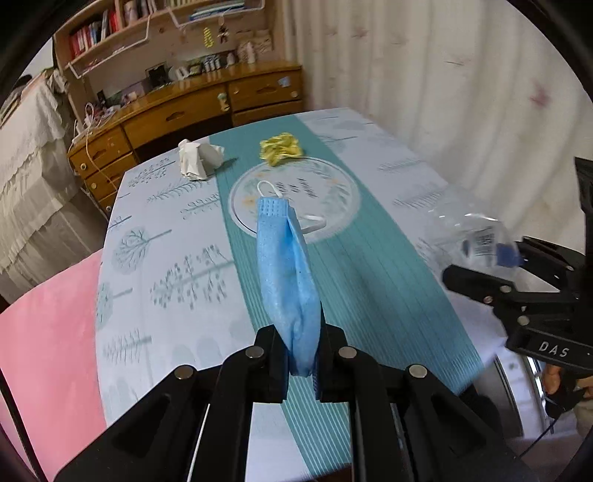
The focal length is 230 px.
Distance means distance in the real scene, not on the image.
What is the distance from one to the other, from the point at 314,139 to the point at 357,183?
16.7cm

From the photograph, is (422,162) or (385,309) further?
(422,162)

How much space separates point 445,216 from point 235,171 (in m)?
0.37

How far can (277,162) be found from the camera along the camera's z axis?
0.40 metres

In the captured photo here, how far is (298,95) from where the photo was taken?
0.87 metres

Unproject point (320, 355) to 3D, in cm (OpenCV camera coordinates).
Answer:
(0.9, 3.9, 7.8)

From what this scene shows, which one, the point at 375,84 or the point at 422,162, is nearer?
the point at 422,162

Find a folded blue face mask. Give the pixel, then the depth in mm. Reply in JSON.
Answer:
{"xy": [287, 271], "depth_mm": 94}

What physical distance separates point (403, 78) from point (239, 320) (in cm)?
60.2

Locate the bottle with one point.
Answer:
[478,241]

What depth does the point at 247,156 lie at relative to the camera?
415mm

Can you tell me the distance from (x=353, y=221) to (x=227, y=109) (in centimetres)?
85.0

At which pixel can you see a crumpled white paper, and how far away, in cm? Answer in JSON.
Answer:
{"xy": [198, 158], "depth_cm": 34.0}

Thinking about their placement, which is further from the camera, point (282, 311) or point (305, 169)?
point (305, 169)

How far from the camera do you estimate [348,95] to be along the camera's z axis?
0.61m

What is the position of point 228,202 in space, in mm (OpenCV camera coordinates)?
(-105, -75, 341)

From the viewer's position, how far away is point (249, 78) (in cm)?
74.2

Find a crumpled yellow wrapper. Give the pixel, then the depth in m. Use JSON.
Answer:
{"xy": [280, 148], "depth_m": 0.370}

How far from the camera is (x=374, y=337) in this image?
0.22 m

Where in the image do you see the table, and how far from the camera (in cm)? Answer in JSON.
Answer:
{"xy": [167, 260], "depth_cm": 28.5}

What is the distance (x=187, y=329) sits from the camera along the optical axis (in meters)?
0.23

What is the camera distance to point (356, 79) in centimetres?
53.3
